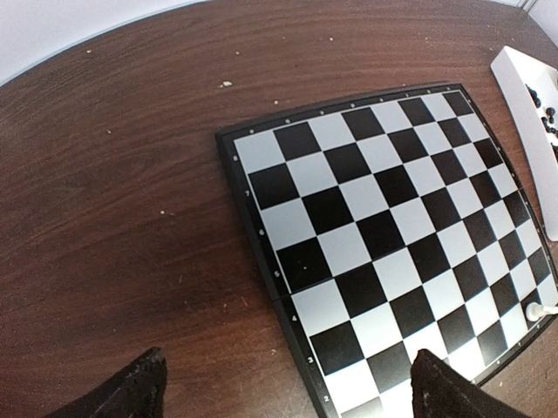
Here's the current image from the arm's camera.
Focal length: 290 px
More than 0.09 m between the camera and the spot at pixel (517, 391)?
Yes.

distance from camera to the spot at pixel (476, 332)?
About 0.194 m.

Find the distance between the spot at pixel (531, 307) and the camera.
About 0.198 m.

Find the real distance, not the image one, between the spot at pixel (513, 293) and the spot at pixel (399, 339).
About 0.126 m.

